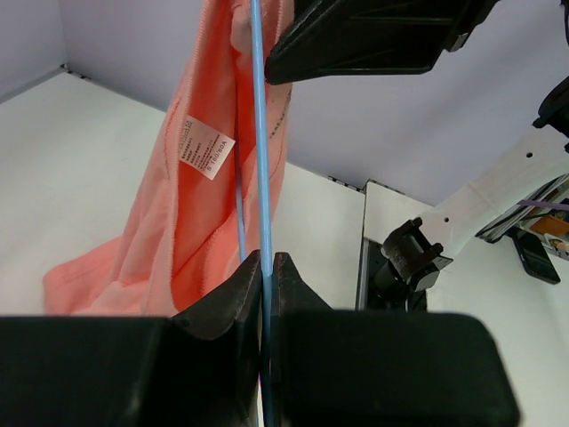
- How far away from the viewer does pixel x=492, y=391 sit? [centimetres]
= 3.1
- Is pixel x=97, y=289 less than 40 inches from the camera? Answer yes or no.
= Yes.
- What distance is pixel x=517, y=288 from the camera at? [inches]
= 27.7
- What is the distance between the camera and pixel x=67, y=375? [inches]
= 1.2
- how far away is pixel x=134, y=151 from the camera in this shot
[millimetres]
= 635
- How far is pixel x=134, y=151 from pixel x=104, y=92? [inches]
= 7.8
